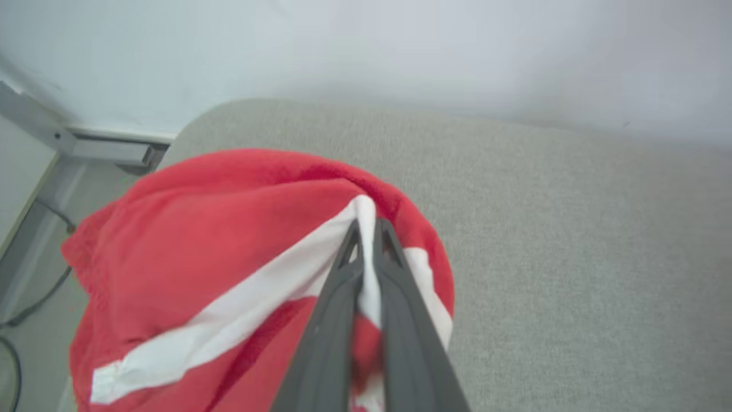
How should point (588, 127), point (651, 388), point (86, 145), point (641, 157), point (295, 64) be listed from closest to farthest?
point (651, 388)
point (641, 157)
point (295, 64)
point (588, 127)
point (86, 145)

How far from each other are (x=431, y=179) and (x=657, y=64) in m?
0.342

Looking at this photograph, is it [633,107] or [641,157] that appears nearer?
[641,157]

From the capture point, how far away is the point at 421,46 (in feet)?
1.061

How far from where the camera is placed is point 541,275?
0.196 meters

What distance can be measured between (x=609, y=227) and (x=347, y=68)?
328 millimetres

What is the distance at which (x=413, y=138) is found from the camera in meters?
0.257

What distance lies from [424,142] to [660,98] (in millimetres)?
366

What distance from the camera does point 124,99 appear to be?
419mm

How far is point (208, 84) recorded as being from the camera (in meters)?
0.389

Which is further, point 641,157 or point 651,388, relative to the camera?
point 641,157

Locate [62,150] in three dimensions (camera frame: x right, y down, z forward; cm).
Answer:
(-61.5, -13.6, 51.8)

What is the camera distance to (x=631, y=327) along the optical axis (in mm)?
181

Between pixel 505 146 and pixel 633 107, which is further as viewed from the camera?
pixel 633 107

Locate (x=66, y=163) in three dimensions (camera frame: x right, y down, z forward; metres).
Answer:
(-0.618, -0.113, 0.529)

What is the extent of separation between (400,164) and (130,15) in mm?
369

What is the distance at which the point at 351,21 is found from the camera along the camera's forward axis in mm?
303

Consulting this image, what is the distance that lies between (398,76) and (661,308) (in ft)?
1.139

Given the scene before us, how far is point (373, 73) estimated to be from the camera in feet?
1.175

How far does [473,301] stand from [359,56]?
30.9 cm

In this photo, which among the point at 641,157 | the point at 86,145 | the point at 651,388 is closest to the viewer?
the point at 651,388

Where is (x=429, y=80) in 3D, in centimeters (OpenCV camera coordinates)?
(7.8, -18.2, 36.1)

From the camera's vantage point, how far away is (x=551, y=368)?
171 mm
